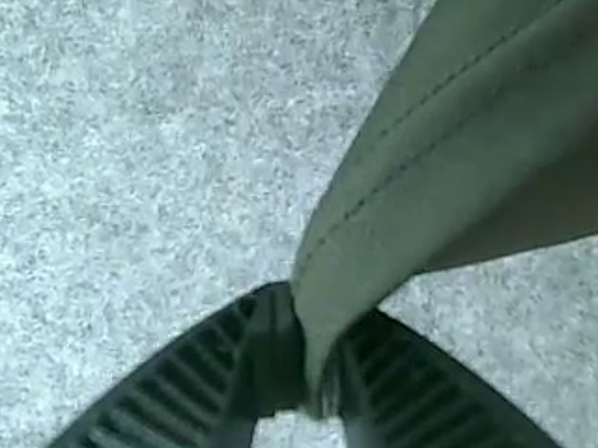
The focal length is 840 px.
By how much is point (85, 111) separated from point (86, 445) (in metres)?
0.146

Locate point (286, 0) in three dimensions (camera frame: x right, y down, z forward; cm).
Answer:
(-0.3, -5.6, 21.0)

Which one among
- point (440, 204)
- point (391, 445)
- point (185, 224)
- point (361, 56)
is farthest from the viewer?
point (185, 224)

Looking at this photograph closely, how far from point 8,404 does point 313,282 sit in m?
0.172

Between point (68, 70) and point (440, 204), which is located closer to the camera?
point (440, 204)

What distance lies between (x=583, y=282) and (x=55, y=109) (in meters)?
0.149

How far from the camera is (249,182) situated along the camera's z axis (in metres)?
0.228

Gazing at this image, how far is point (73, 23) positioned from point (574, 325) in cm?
15.5

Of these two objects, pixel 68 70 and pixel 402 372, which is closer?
pixel 402 372

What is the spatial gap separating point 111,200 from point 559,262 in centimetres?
12.3

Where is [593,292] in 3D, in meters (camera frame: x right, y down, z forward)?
(0.078, 0.018, 0.220)

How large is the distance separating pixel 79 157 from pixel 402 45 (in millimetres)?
94

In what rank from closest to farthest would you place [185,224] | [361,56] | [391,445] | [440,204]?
[391,445]
[440,204]
[361,56]
[185,224]

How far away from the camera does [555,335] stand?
22.5 centimetres

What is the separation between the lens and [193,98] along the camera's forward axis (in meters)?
0.223

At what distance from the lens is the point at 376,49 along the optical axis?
21.0 centimetres

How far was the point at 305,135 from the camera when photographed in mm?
220

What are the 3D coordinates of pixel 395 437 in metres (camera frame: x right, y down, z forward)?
(0.011, 0.025, 0.101)

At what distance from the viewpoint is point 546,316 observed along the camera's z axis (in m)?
0.224

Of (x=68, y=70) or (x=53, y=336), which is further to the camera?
(x=53, y=336)

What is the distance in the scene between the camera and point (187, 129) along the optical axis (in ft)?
0.741

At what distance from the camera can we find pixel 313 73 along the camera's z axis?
8.45 inches

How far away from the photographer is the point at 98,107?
22.9 cm
